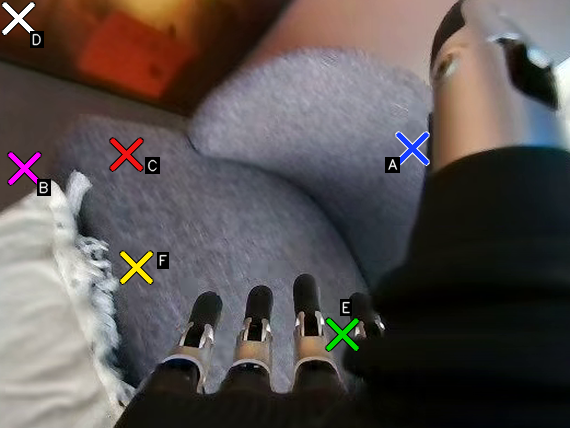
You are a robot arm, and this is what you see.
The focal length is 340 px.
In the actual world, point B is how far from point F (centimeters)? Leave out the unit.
55.5

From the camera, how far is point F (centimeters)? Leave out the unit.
38.9

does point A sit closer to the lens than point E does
no

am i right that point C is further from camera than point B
no

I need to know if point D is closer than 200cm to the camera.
yes

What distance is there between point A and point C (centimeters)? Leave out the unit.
58.8

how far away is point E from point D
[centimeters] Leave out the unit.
102.9

